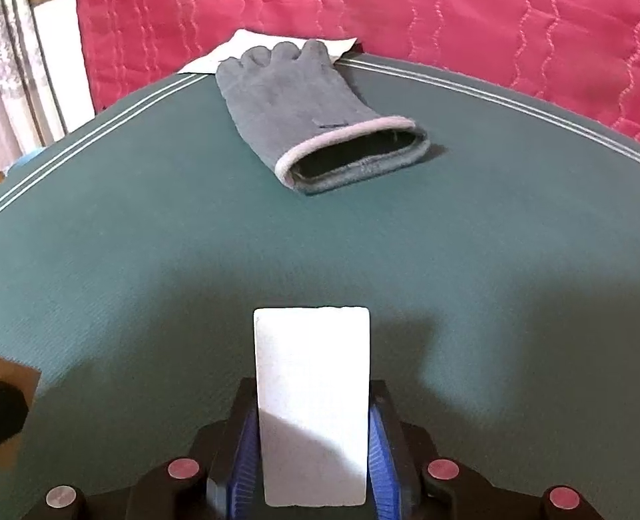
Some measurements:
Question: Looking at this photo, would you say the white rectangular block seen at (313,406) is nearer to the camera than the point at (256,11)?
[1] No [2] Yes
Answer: 2

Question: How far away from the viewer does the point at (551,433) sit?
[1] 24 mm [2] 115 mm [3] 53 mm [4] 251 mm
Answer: 2

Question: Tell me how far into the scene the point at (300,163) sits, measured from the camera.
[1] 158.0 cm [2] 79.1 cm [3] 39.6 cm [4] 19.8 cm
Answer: 4

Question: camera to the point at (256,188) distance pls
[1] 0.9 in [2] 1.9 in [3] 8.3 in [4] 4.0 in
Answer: 3

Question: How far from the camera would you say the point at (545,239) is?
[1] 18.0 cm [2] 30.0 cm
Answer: 1

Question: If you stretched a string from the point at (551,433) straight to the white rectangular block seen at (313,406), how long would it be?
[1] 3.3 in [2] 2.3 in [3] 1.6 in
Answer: 1

